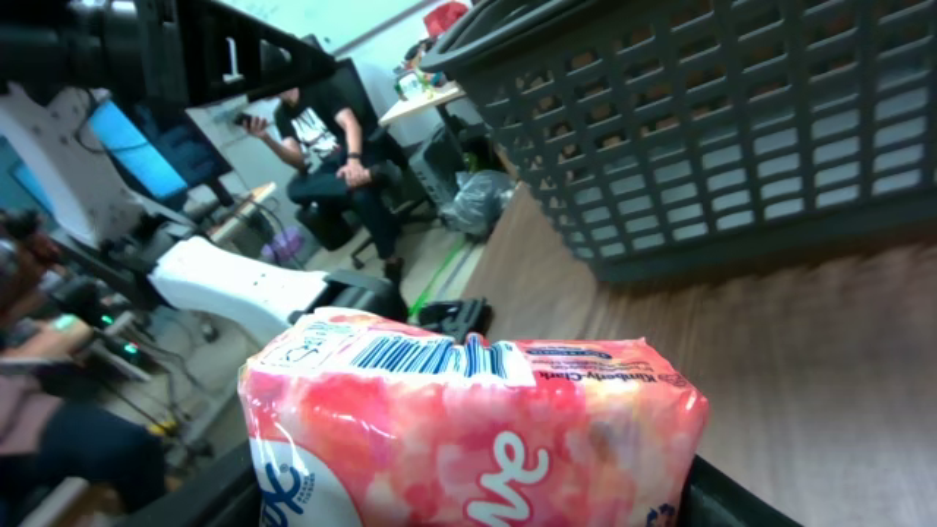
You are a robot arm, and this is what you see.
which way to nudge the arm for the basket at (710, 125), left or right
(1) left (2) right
2
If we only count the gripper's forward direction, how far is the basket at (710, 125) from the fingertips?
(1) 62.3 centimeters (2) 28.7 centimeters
2
